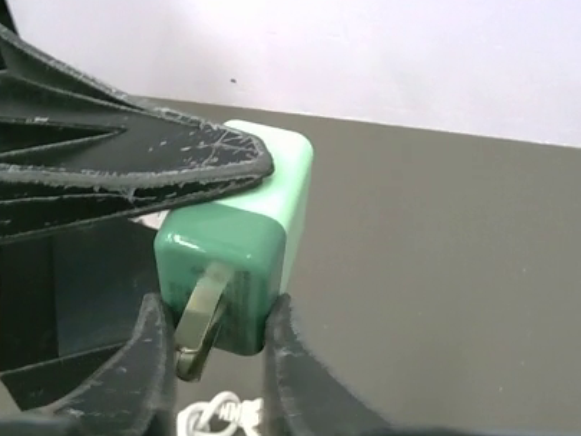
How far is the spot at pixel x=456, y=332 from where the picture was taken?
The camera sees the spot at pixel x=456, y=332 at a depth of 44.3 cm.
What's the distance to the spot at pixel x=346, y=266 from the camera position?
In camera coordinates, the spot at pixel x=346, y=266 has a depth of 50.3 cm.
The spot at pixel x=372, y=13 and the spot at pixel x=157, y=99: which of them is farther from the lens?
Comparing the spot at pixel x=157, y=99 and the spot at pixel x=372, y=13, the more distant object is the spot at pixel x=157, y=99.
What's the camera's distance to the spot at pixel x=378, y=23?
From the viewpoint of this photo, the spot at pixel x=378, y=23 is 56.9 cm away.
